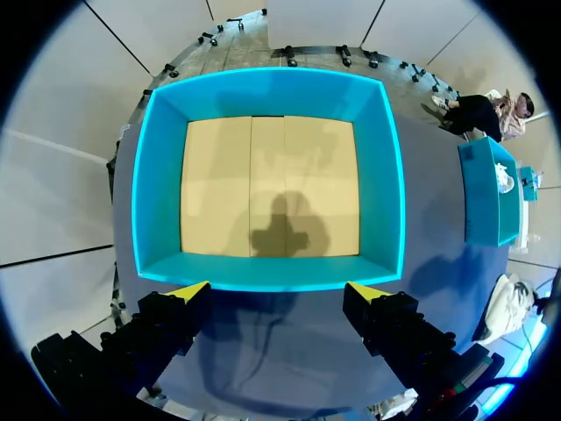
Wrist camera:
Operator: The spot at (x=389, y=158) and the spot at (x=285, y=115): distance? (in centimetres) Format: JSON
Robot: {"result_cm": 21.8}
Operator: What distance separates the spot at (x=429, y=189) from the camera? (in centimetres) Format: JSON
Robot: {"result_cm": 34.6}
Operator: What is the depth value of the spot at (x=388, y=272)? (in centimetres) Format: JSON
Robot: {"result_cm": 21.8}
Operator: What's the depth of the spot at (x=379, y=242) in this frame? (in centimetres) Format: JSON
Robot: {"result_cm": 26.3}
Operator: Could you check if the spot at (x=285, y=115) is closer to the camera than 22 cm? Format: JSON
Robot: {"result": false}
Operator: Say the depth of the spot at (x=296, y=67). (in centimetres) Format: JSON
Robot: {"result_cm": 20.4}
